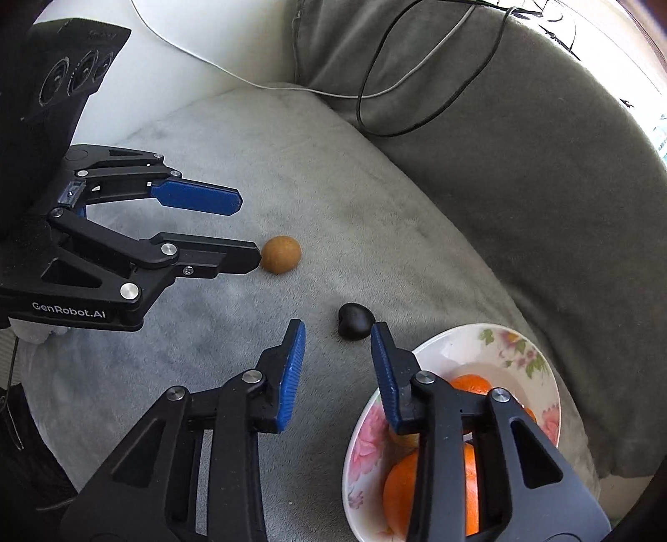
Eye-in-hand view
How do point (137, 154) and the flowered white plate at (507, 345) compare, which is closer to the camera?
Point (137, 154).
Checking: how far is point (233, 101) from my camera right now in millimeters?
265 mm.
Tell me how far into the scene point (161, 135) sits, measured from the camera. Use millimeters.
222 mm.
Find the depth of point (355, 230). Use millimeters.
200 mm.
